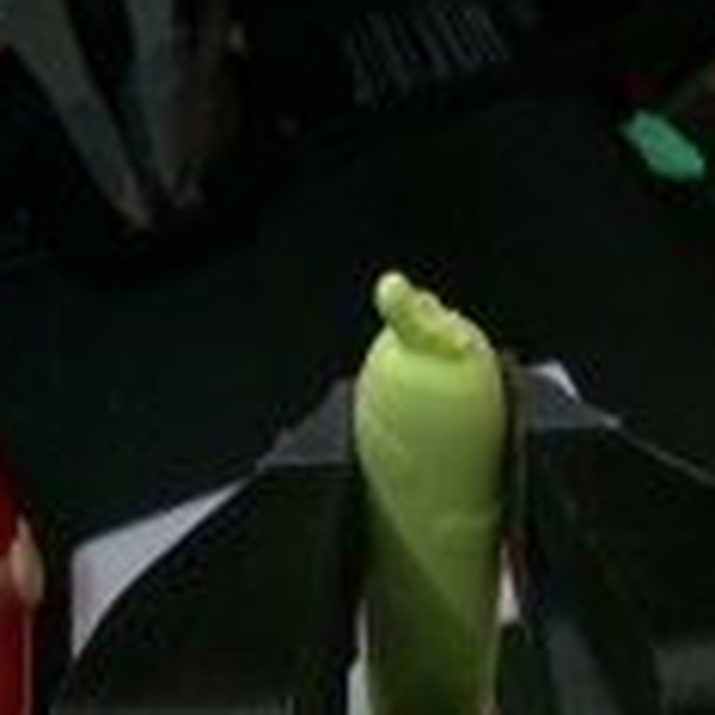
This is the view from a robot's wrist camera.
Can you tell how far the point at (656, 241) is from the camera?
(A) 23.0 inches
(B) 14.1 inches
(A)

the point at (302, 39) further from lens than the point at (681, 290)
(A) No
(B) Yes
(B)

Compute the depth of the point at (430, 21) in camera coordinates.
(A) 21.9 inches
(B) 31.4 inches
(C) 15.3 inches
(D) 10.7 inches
(B)

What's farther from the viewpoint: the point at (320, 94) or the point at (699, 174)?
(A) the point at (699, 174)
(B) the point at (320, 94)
(A)

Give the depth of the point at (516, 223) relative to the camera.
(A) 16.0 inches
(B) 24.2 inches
(B)

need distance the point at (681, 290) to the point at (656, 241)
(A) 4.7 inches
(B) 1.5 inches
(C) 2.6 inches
(B)

